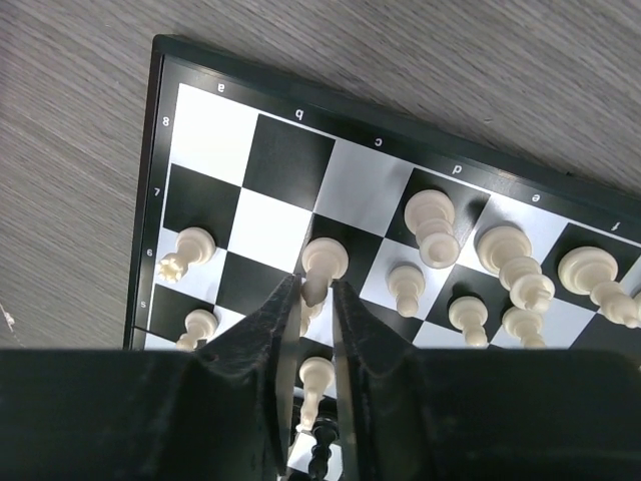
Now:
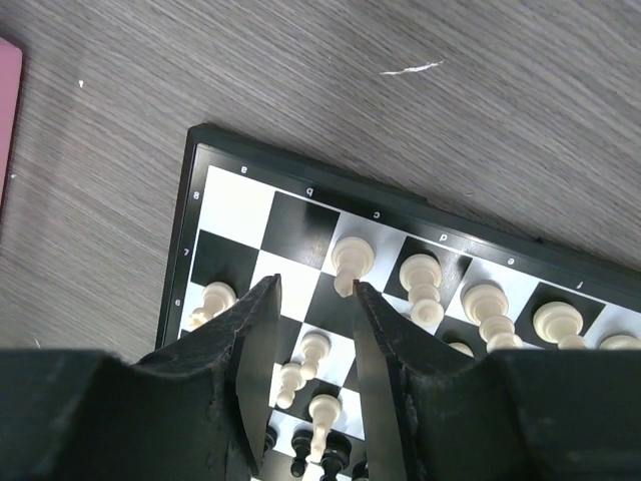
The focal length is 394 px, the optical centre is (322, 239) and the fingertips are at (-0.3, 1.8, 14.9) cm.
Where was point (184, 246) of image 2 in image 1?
[154, 184]
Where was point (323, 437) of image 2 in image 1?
[314, 403]
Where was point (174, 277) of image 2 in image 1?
[144, 222]
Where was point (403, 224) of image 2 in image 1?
[409, 154]
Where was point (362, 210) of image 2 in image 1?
[360, 137]
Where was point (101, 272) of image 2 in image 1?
[64, 220]
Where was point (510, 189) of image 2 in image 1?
[536, 114]
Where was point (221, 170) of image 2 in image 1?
[194, 89]
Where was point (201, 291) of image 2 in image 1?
[175, 237]
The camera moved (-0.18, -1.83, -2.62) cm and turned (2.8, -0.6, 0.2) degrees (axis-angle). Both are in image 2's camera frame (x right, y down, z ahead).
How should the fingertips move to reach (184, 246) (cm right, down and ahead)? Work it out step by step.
In image 1: (154, 184)
Lens distortion: small
With the camera's turn undone = (154, 184) rotated by (-2.8, 0.6, -0.2) degrees = (160, 204)
Shift in y = 204 - 246 = -42 px
Pixels from centre = 204 - 239 = -35 px
Depth = (focal length × move down - pixels from centre × move ahead) / shift = (394 × (-1.83) - (-35) × (-2.62)) / (-42) = (-721.02 - 91.7) / (-42) = -812.72 / (-42) = 19.4 cm
Right of the camera = (x - centre x) × depth / focal length = (184 - 322) × 19.4 / 394 = -6.8 cm
Down from the camera = (y - centre y) × depth / focal length = (246 - 239) × 19.4 / 394 = 0.3 cm
From the fingertips = (right, down, depth) - fingertips = (-6.8, 0.3, 19.4) - (-0.3, 1.8, 14.9) = (-6.5, -1.5, 4.5) cm
Between the fingers? no
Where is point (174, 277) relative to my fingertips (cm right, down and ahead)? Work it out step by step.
In image 1: (144, 222)
Lens distortion: small
With the camera's turn undone = (144, 222) rotated by (-2.8, 0.6, -0.2) degrees = (149, 242)
Shift in y = 242 - 277 = -35 px
Pixels from centre = 242 - 239 = 3 px
Depth = (focal length × move down - pixels from centre × move ahead) / shift = (394 × (-1.83) - 3 × (-2.62)) / (-35) = (-721.02 - (-7.86)) / (-35) = -713.16 / (-35) = 20.4 cm
Right of the camera = (x - centre x) × depth / focal length = (174 - 322) × 20.4 / 394 = -7.7 cm
Down from the camera = (y - centre y) × depth / focal length = (277 - 239) × 20.4 / 394 = 2.0 cm
From the fingertips = (right, down, depth) - fingertips = (-7.7, 2.0, 20.4) - (-0.3, 1.8, 14.9) = (-7.4, 0.2, 5.5) cm
Between the fingers? no
